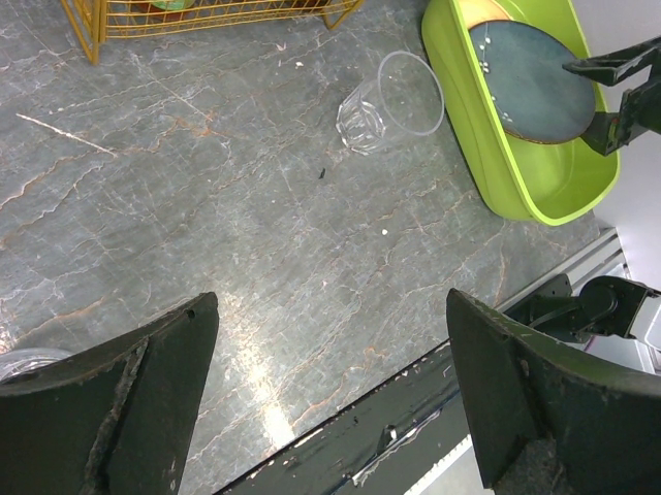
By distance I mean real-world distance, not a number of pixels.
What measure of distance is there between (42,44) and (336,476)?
0.449 meters

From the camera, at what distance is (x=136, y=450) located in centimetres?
8.7

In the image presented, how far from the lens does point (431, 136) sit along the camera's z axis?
0.519 meters

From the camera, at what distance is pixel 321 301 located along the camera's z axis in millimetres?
408

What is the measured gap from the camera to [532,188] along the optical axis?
61.5 cm

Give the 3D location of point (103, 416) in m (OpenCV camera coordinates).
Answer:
(-0.044, 0.031, 0.075)

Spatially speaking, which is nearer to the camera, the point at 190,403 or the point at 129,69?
the point at 190,403

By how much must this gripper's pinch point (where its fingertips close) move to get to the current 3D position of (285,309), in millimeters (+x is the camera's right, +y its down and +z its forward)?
(-47, 39, 237)

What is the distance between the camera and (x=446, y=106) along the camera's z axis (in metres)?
0.539

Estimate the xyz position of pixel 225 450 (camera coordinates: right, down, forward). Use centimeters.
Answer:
(-9.5, 17.2, 34.3)

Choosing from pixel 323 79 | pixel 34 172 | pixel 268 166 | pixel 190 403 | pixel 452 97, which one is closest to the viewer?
pixel 190 403

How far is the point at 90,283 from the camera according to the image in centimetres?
30.7

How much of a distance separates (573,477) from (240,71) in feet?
1.339

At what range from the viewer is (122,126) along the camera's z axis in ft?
1.087

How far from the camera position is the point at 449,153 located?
1.753ft

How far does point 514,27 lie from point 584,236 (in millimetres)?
358

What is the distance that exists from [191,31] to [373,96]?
180mm

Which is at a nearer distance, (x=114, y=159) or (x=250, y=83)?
(x=114, y=159)

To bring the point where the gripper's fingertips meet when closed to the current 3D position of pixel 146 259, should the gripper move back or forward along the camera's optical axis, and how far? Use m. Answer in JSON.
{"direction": "forward", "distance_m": 0.180}

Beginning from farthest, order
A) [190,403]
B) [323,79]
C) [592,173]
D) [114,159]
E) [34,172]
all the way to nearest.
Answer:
1. [592,173]
2. [323,79]
3. [114,159]
4. [34,172]
5. [190,403]

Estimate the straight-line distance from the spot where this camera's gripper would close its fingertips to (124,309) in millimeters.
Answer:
236

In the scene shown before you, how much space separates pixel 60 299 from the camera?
0.295 meters

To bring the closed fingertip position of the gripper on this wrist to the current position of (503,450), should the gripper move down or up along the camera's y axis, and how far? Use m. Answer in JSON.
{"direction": "down", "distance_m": 0.030}

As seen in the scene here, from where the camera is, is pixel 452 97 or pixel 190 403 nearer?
pixel 190 403

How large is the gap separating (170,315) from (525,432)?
0.096 meters

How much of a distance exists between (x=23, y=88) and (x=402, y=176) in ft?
1.197

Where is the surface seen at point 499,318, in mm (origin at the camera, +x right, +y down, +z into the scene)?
(45, 19, 112)
